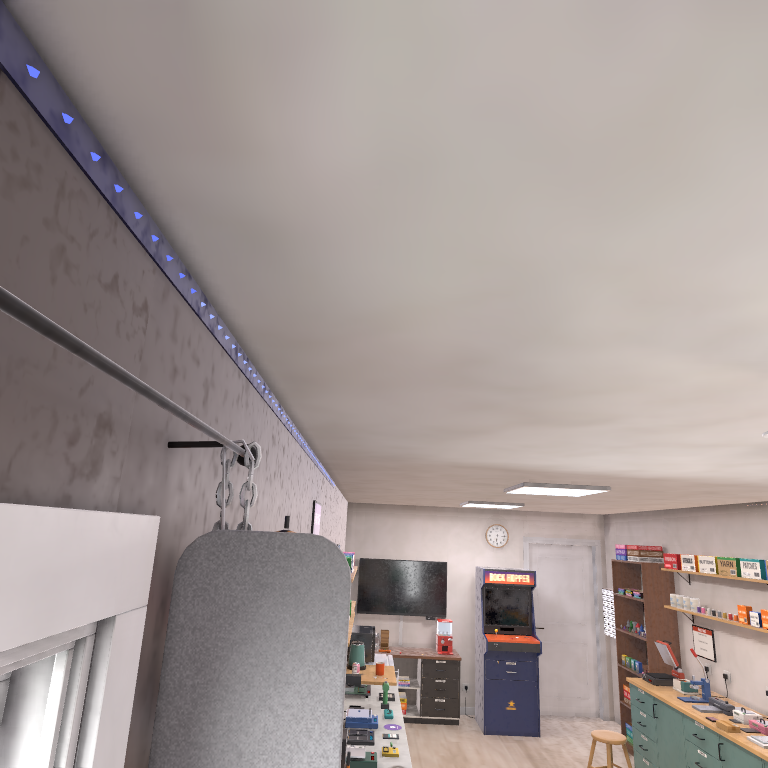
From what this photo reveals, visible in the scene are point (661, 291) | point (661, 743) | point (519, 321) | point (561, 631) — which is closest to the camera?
point (661, 291)

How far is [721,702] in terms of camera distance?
4.28m

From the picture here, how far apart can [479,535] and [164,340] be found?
6970 millimetres

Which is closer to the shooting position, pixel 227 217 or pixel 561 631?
pixel 227 217

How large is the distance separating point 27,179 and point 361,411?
139.7 centimetres

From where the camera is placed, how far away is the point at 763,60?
1.487 ft

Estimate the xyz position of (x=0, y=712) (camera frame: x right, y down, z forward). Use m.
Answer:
(-0.409, 0.350, 0.596)

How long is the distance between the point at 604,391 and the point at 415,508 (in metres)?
6.12

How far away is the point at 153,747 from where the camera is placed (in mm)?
788

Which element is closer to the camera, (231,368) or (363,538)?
(231,368)

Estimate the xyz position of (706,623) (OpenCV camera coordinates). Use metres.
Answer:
(2.912, 2.162, 5.041)

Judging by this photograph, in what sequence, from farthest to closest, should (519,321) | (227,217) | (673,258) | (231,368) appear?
(231,368) > (519,321) > (673,258) > (227,217)

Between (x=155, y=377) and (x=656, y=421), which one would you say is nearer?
(x=155, y=377)

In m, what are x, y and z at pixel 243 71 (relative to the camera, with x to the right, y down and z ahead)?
(-0.123, -0.273, 0.489)

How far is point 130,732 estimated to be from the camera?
75.3cm

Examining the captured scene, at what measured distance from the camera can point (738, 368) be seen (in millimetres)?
1221

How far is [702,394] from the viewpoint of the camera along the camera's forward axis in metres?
1.44

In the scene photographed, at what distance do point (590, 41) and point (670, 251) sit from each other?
1.284 feet

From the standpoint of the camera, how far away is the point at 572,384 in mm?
1405

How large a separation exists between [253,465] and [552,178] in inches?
25.05

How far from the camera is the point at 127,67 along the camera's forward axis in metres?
0.49

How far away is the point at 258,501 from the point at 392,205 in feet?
3.51

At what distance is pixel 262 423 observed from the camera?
60.28 inches
